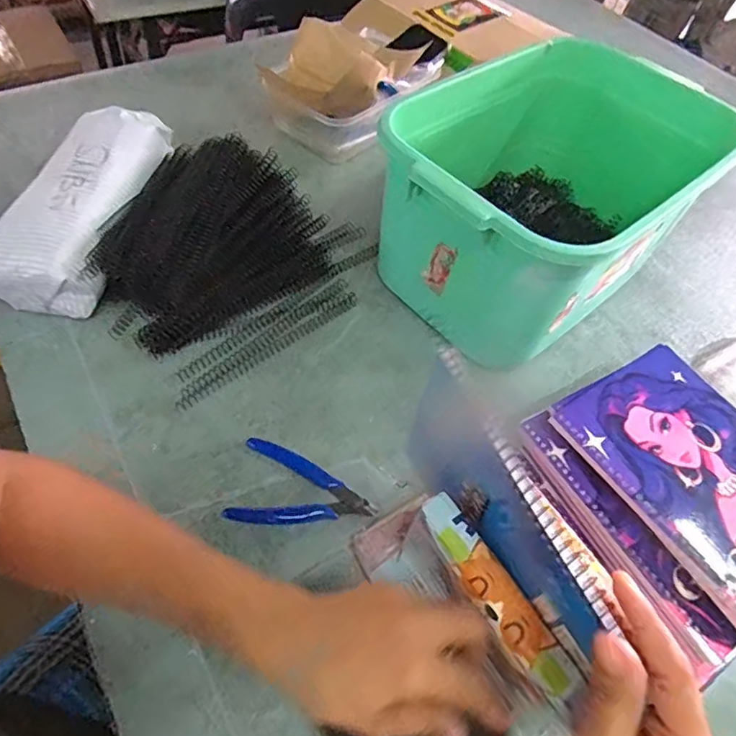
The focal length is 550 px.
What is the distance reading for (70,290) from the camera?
51.1cm

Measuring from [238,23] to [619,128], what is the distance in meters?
1.151

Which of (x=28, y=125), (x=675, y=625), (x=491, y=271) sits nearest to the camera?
(x=675, y=625)

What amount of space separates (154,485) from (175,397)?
0.282 feet

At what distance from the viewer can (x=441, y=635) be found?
0.302m

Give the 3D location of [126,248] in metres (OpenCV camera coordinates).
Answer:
(-0.233, -0.115, 0.516)

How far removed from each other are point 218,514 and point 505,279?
12.24 inches

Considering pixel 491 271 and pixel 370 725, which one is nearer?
pixel 370 725

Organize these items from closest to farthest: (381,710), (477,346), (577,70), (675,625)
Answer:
1. (381,710)
2. (675,625)
3. (477,346)
4. (577,70)

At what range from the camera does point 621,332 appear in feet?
2.009

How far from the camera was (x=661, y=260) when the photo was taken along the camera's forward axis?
0.682 meters

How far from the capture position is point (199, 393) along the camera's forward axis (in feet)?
1.703

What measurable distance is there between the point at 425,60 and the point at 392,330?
0.443 metres

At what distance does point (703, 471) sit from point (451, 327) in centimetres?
24.5

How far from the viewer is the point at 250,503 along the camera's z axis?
0.468 metres

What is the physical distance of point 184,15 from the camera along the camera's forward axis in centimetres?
141.8

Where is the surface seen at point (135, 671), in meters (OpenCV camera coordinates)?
(-0.158, 0.205, 0.379)

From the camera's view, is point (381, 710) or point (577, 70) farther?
point (577, 70)

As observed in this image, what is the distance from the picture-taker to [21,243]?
1.655ft

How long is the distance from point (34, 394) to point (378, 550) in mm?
364

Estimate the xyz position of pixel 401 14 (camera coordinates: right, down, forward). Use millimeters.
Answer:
(57, -601, 906)

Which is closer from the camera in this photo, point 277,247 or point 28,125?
point 277,247

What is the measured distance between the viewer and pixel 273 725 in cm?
38.3
